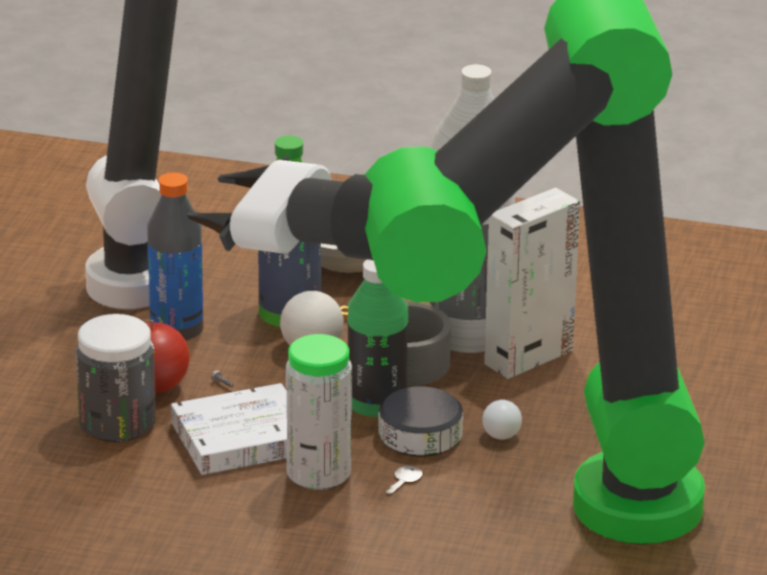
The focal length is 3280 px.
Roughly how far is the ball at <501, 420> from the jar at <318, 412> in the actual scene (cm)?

about 21cm

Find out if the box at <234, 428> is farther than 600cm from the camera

no

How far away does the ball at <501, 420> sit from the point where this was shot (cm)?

about 331cm

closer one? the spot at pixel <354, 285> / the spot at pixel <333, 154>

the spot at pixel <354, 285>

